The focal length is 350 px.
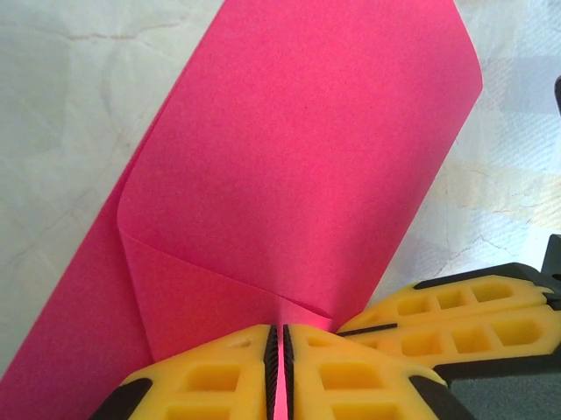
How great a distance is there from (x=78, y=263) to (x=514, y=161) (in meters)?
0.219

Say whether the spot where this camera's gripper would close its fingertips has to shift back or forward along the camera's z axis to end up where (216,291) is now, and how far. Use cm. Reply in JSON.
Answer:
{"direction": "back", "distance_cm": 1.7}

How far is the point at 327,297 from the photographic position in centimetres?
10.5

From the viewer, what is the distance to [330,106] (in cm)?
8.4

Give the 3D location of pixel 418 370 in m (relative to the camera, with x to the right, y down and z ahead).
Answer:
(0.027, 0.030, 0.064)

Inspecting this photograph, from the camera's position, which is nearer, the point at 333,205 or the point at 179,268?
the point at 179,268

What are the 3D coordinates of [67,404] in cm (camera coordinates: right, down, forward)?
(-3.7, 3.4, 6.0)

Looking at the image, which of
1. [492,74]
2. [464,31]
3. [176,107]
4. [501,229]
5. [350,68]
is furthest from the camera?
[501,229]

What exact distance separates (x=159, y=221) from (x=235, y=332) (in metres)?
0.036

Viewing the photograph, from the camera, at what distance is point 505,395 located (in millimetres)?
75

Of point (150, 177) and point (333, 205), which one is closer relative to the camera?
point (150, 177)

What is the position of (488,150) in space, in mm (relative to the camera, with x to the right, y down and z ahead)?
(101, -29, 162)

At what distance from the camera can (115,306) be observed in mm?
62

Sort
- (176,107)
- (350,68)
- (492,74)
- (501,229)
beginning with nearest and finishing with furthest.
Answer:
(176,107) < (350,68) < (492,74) < (501,229)

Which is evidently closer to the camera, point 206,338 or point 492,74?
point 206,338

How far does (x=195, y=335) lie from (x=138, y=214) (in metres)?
0.031

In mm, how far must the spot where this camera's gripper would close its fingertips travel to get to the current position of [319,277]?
21

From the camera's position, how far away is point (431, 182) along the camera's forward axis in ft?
0.429

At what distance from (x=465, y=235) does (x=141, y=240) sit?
164 mm

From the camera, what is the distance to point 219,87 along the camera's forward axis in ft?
0.211

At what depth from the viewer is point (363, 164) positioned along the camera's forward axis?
10.0 cm

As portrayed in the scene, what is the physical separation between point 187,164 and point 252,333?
0.043m

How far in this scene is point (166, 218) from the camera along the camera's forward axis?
0.210 feet

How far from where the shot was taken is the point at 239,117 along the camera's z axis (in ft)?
0.226

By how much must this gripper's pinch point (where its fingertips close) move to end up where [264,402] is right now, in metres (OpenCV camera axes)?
(-0.003, 0.003, -0.025)

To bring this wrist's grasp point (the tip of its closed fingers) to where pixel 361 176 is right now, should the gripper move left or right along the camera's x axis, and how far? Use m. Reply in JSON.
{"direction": "right", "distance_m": 0.024}
